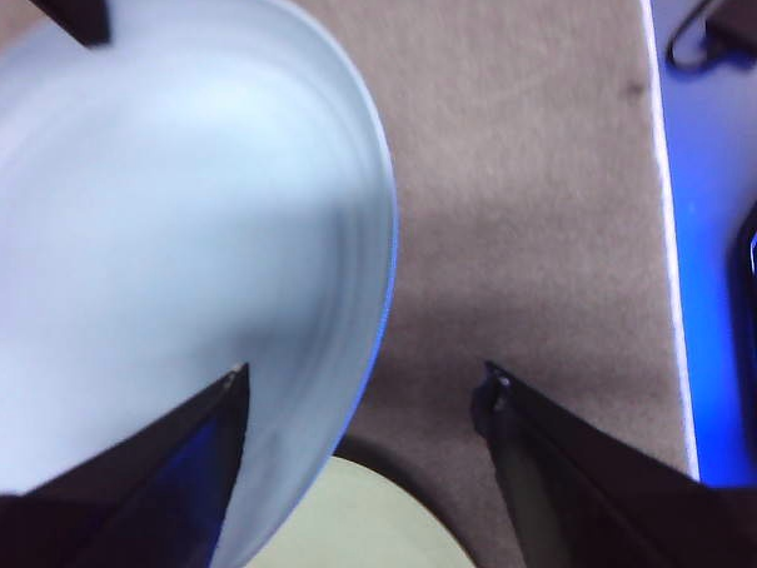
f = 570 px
Input: how far sideways is the blue plate at [143, 218] from the tool tip
Give it in cm. If it isn't there, say "skip".
Output: left by 9 centimetres
Input: What's the straight-line gap from fingertip to the green plate at [369, 523] (cm)? If it isn't there, say "skip".
Output: 20 centimetres
